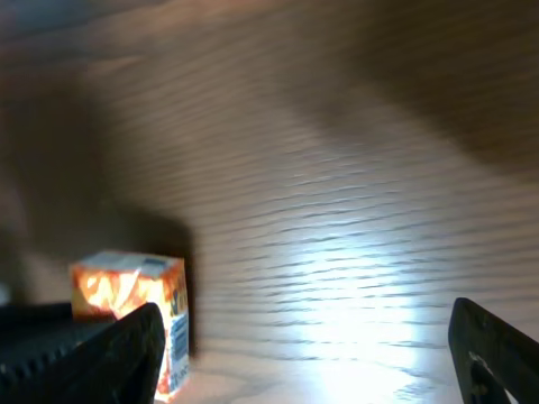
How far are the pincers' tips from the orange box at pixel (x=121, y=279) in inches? 4.4 inches
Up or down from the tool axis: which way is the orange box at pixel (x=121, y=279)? down
